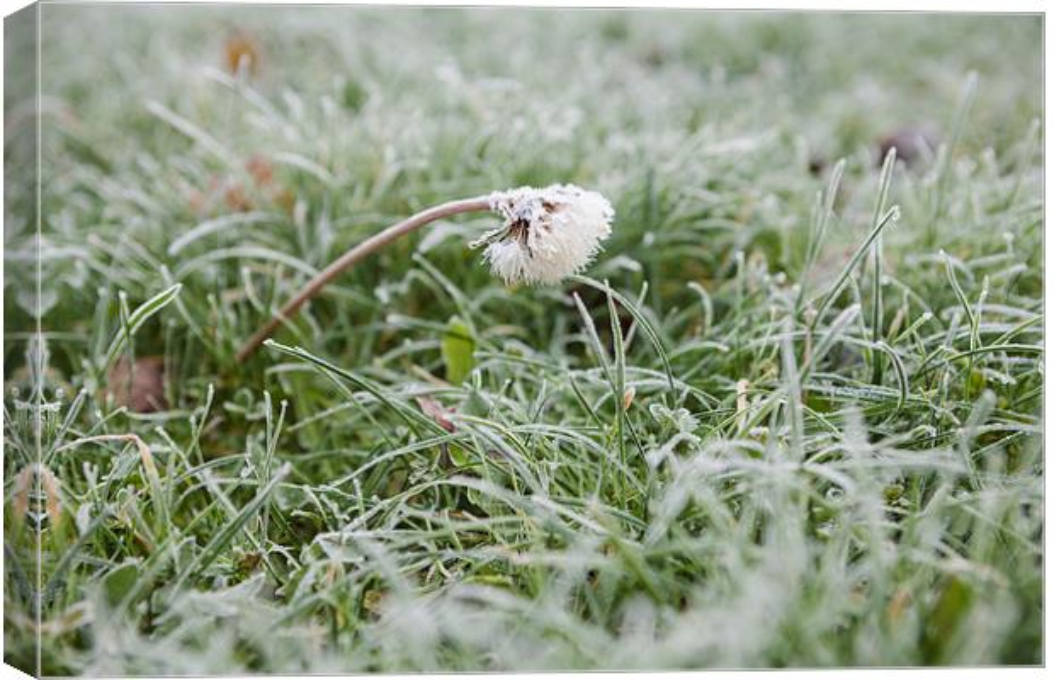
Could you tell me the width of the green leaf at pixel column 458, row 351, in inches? 0.3 inches
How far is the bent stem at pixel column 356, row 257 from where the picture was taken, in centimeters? 49.6 centimeters
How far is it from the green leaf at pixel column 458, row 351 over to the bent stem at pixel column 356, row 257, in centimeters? 4.2 centimeters
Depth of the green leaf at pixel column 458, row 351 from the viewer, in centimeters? 52.0 centimeters
